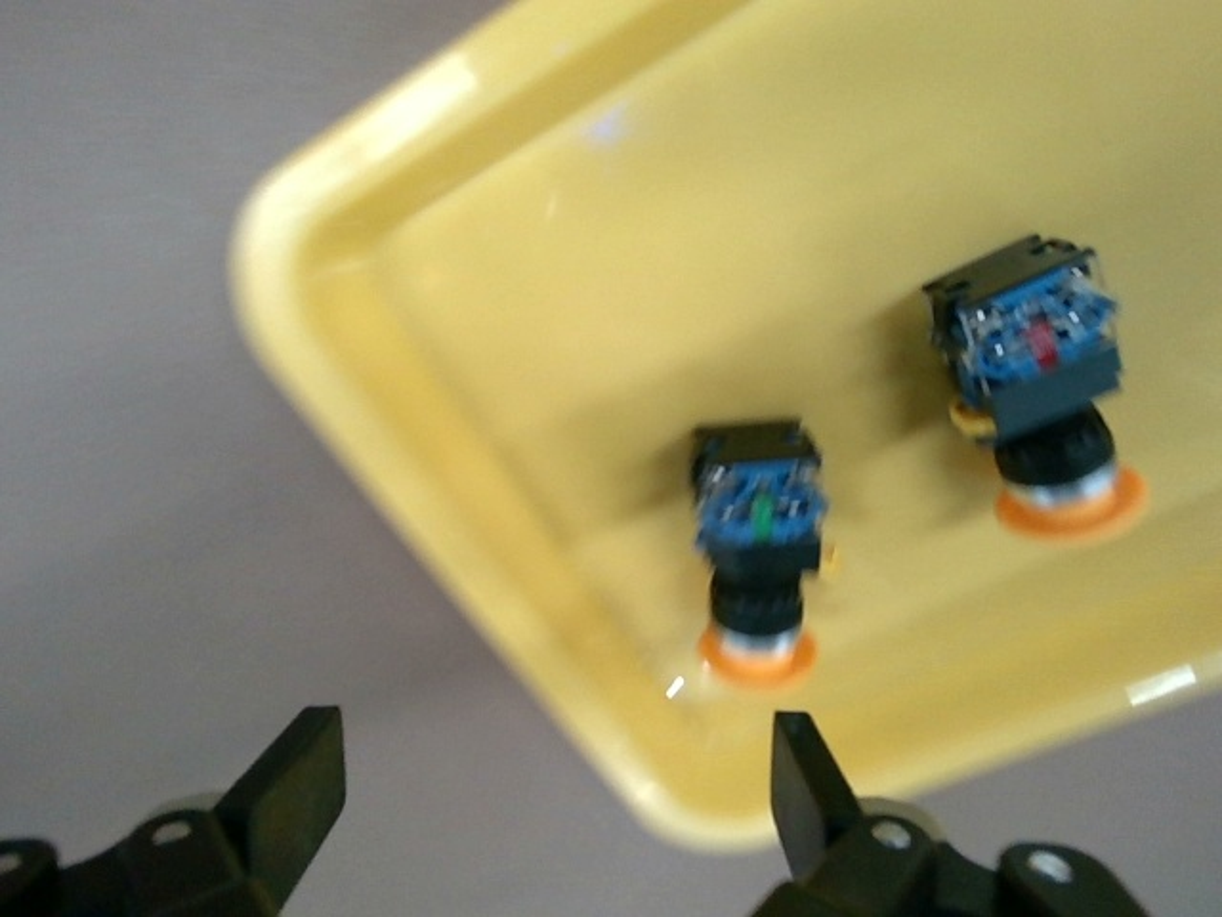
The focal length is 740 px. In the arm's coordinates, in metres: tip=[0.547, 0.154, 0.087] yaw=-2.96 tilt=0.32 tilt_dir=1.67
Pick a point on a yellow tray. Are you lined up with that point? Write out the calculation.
Yellow tray: at (634, 220)
Where the gripper would land: (586, 531)
Error right in the picture ≈ 0.016 m
Error up in the picture ≈ 0.099 m
Picture right, in the arm's axes = (cos(yaw), sin(yaw)) = (cos(-2.96), sin(-2.96)) = (-0.984, -0.181)
Picture up, in the arm's axes = (-sin(yaw), cos(yaw)) = (0.181, -0.984)
Move = error right × picture right + error up × picture up = 0.016 × (-0.984, -0.181) + 0.099 × (0.181, -0.984) = (0.002, -0.100) m
Target = tip + move = (0.547, 0.154) + (0.002, -0.100) = (0.549, 0.054) m
Distance to move = √(0.002² + (-0.100)²) = 0.100 m
Lined up (within 0.02 m)? 0.100 ≥ 0.02, so no
